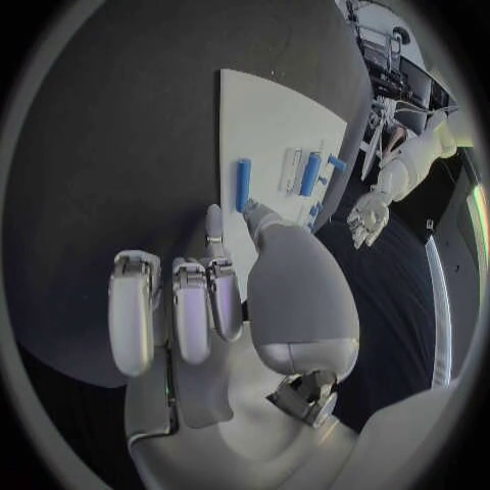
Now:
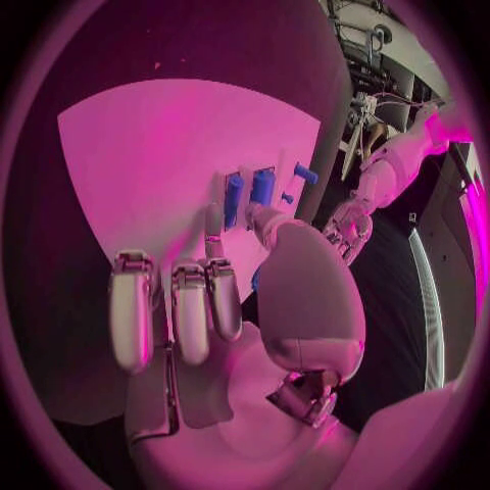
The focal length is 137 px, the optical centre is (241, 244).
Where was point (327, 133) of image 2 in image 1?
[351, 133]
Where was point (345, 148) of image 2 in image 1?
[366, 148]
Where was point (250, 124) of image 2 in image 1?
[305, 122]
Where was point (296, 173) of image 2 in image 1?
[329, 162]
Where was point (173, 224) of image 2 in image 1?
[258, 178]
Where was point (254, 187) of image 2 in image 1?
[307, 165]
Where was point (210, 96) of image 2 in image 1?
[289, 100]
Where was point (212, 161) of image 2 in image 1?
[285, 142]
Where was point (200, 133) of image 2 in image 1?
[282, 122]
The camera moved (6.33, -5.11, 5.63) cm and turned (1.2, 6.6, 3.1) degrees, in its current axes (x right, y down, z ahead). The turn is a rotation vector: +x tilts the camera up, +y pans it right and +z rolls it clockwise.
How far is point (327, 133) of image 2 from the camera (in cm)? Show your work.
In image 1: (351, 133)
Lens distortion: too large to triangulate
Depth ≈ 30.5 cm
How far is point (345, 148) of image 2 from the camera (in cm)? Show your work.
In image 1: (366, 148)
Lens distortion: too large to triangulate
Depth ≈ 102.5 cm
